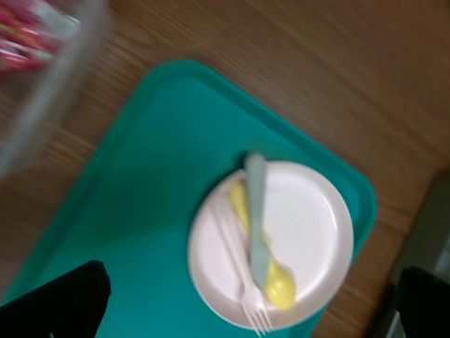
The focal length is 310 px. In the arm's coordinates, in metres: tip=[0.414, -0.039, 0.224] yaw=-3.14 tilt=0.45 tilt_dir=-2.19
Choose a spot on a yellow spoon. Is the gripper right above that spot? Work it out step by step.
Yellow spoon: at (281, 290)
Spot straight below the gripper: (193, 180)
Offset right in the picture ≈ 0.096 m
Offset up in the picture ≈ -0.126 m
Picture right, in the arm's axes = (cos(yaw), sin(yaw)) = (cos(-3.14), sin(-3.14)) = (-1.000, -0.002)
Picture up, in the arm's axes = (-sin(yaw), cos(yaw)) = (0.002, -1.000)
Move = offset right × picture right + offset up × picture up = 0.096 × (-1.000, -0.002) + (-0.126) × (0.002, -1.000) = (-0.096, 0.126) m
Goal = tip + move = (0.414, -0.039) + (-0.096, 0.126) = (0.318, 0.087) m
Length of the move = √((-0.096)² + 0.126²) = 0.158 m
Lined up (within 0.02 m)? 0.158 ≥ 0.02, so no
